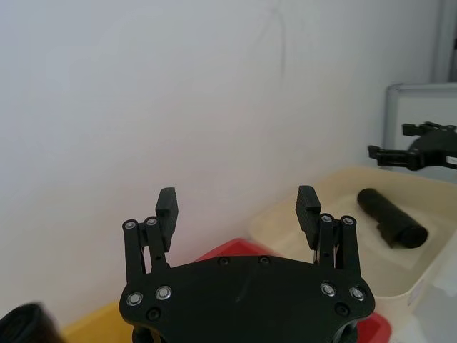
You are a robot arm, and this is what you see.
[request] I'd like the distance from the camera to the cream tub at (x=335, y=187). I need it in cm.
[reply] It's roughly 70.4 cm from the lens.
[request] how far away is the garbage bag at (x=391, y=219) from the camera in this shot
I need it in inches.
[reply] Its depth is about 21.5 in.
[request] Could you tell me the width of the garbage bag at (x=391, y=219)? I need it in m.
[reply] Just about 0.062 m.
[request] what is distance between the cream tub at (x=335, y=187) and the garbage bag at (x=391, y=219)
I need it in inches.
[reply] Roughly 6.8 in in a straight line.
